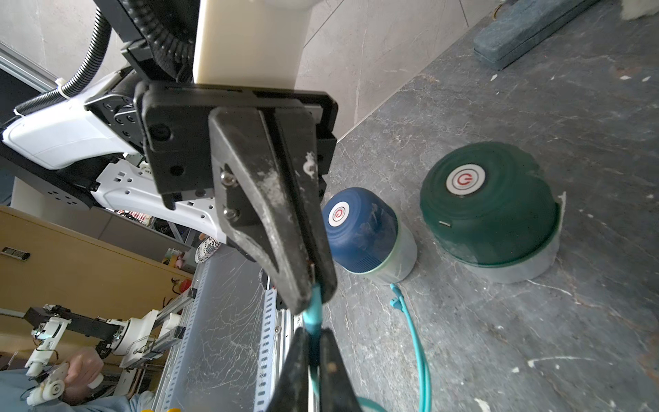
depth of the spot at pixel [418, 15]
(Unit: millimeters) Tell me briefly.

Approximately 474 mm.

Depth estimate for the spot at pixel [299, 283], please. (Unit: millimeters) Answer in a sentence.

It's roughly 82 mm from the lens.

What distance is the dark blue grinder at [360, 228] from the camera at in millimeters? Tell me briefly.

About 235 mm.

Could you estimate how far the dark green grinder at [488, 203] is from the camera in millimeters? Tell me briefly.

Maybe 160 mm.

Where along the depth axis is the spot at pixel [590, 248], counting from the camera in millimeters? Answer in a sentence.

I'd say 194 mm.

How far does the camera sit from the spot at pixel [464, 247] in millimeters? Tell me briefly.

Roughly 178 mm.

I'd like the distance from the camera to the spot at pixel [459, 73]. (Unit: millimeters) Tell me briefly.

Roughly 391 mm from the viewpoint.

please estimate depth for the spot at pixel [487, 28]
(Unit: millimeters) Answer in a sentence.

The camera is 343 mm from the spot at pixel [487, 28].

